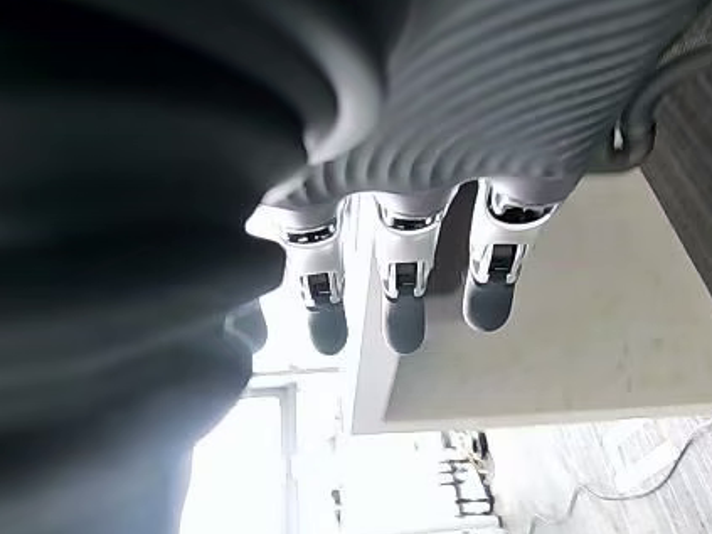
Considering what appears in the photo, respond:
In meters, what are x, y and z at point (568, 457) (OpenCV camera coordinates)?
(0.524, 0.470, 1.269)

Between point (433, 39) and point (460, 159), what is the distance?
0.024 meters

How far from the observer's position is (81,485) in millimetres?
54

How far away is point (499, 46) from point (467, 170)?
0.025 meters

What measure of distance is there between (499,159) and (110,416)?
7.0cm

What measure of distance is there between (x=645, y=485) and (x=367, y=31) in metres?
1.225

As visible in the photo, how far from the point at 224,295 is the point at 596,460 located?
1319 millimetres

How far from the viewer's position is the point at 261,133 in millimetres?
61

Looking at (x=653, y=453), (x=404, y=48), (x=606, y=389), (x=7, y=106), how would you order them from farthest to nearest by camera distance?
(x=653, y=453) > (x=606, y=389) > (x=404, y=48) > (x=7, y=106)

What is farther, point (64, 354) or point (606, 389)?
point (606, 389)

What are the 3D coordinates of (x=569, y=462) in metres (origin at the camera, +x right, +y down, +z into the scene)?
(0.526, 0.480, 1.261)

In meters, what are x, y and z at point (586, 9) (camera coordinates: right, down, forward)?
(0.027, -0.030, 0.068)

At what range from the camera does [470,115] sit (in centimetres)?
8.0

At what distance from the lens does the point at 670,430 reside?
3.227ft

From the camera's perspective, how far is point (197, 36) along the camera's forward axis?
0.053 metres

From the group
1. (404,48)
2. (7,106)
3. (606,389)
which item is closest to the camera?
(7,106)

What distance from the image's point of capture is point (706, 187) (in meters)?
0.932

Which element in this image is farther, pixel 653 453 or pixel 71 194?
pixel 653 453

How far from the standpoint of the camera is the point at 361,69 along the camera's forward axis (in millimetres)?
65

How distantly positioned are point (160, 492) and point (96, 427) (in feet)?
0.042

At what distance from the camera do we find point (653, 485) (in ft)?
3.324

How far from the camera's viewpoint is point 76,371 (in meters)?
0.052
